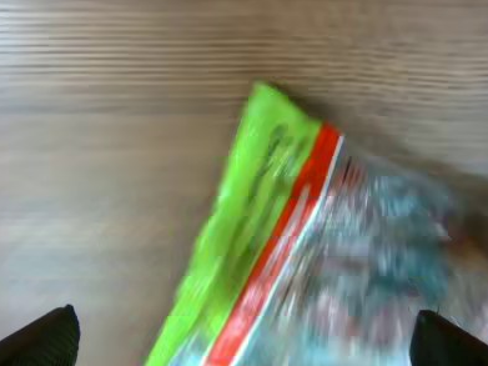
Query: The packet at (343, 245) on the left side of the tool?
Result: no
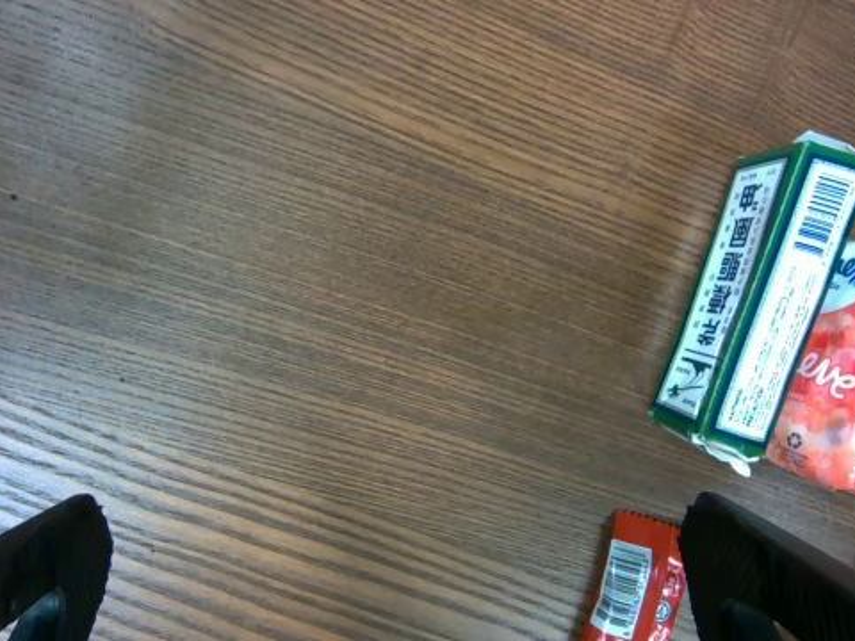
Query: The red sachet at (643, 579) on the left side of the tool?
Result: no
